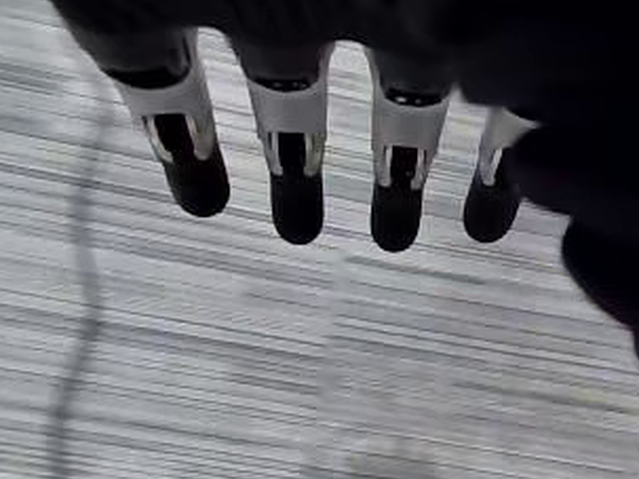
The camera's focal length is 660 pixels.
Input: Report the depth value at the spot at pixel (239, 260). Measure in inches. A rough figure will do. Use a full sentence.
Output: The depth of the spot at pixel (239, 260) is 26in.
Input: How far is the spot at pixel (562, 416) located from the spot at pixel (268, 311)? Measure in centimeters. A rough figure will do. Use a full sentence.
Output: Going straight from the spot at pixel (562, 416) to the spot at pixel (268, 311) covers 30cm.
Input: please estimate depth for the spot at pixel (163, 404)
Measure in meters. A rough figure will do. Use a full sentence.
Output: From where the picture was taken, the spot at pixel (163, 404) is about 0.60m away.
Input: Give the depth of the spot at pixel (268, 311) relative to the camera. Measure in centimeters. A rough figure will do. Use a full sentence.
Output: The camera is separated from the spot at pixel (268, 311) by 65cm.
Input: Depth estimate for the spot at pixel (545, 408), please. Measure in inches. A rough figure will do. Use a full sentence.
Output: From the viewpoint of this photo, the spot at pixel (545, 408) is 24in away.
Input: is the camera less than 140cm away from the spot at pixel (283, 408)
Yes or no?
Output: Yes
